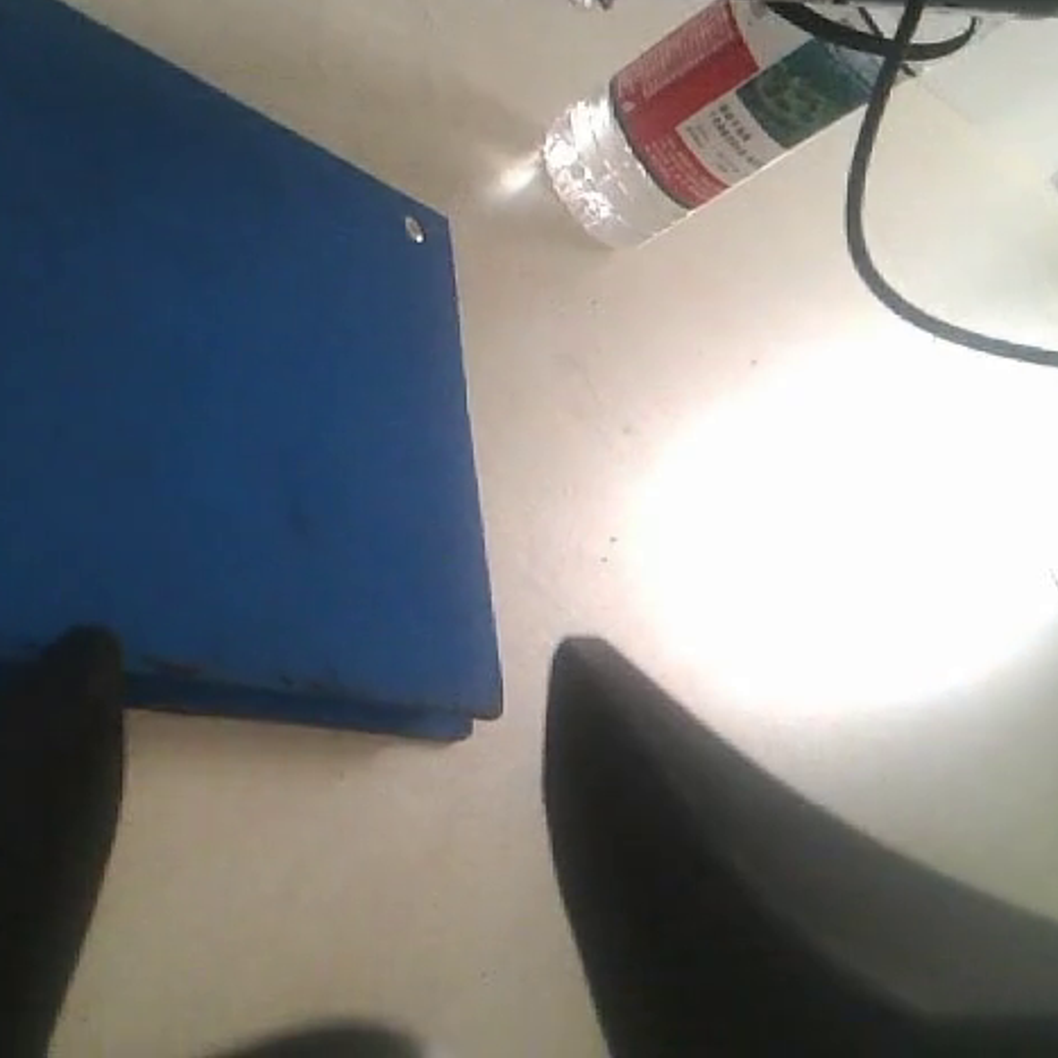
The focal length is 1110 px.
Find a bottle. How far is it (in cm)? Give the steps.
Position in the image: (739, 84)
Edge pixels: (559, 198), (811, 38)
Size in pixels = √((811 − 559)² + (198 − 38)²) = 299 px
Real size ≈ 10.6 cm
Distance from the camera = focal length × real size / size in pixels = 1110 × 10.6 / 299 = 39.4 cm
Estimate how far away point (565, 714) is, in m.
0.117
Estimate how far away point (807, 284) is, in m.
0.626
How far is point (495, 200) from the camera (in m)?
0.409
